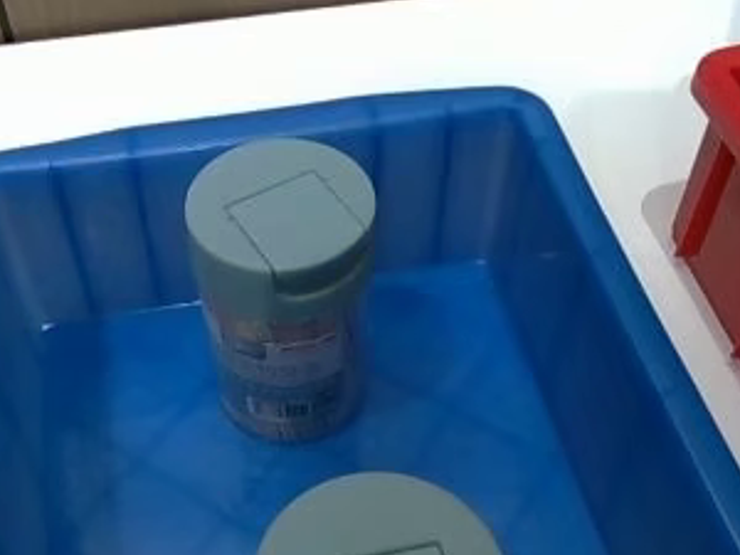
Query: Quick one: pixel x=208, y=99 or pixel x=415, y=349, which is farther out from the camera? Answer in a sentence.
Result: Given pixel x=415, y=349 and pixel x=208, y=99, the farther one from the lens is pixel x=208, y=99.
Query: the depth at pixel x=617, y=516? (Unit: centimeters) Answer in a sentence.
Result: The camera's distance to pixel x=617, y=516 comes out to 25.9 cm.
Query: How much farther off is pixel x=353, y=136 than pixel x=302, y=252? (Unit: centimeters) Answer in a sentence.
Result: From the viewpoint, pixel x=353, y=136 is farther than pixel x=302, y=252 by approximately 5.8 cm.
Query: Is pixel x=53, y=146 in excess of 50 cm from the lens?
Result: nope
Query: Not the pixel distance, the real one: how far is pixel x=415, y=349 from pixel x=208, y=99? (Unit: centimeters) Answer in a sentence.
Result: Measured point to point, pixel x=415, y=349 and pixel x=208, y=99 are 15.7 cm apart.
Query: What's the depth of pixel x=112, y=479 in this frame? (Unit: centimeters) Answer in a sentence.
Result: The camera sees pixel x=112, y=479 at a depth of 27.6 cm.
